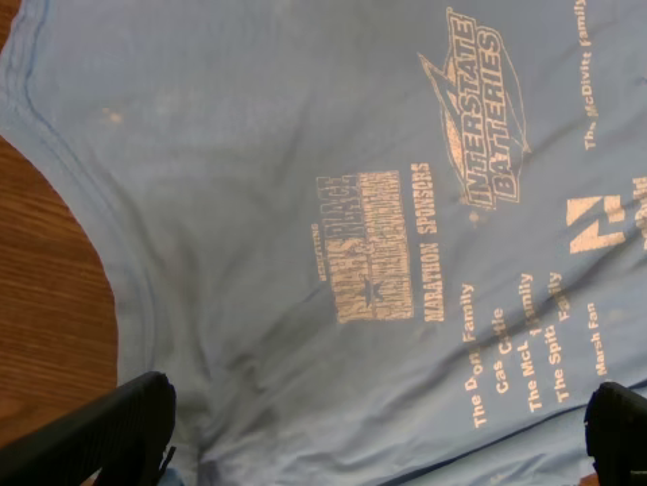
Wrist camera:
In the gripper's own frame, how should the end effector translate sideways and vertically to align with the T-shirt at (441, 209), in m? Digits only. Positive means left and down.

-0.035, 0.026

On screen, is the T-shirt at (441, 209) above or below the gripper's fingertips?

above

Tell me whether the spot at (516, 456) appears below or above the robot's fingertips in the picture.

below

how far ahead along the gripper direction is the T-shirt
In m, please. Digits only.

0.178

